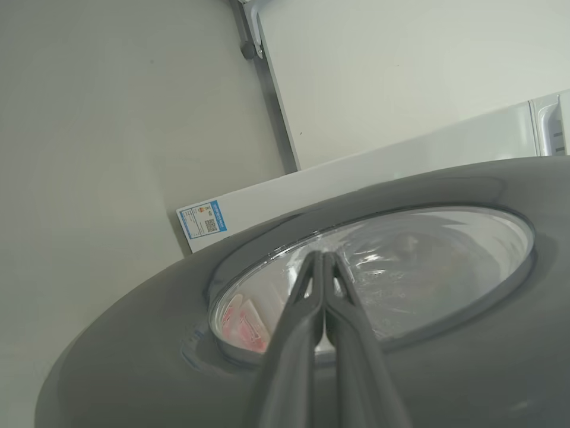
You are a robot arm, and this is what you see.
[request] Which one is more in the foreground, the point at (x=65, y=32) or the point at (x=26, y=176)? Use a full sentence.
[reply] Of the point at (x=26, y=176) and the point at (x=65, y=32), the one nearer the lens is the point at (x=26, y=176).
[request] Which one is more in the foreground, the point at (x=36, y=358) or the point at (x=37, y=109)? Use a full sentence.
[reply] Of the point at (x=37, y=109) and the point at (x=36, y=358), the one nearer the lens is the point at (x=36, y=358).
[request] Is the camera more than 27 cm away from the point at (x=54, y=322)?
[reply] Yes
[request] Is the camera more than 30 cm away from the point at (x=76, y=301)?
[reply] Yes
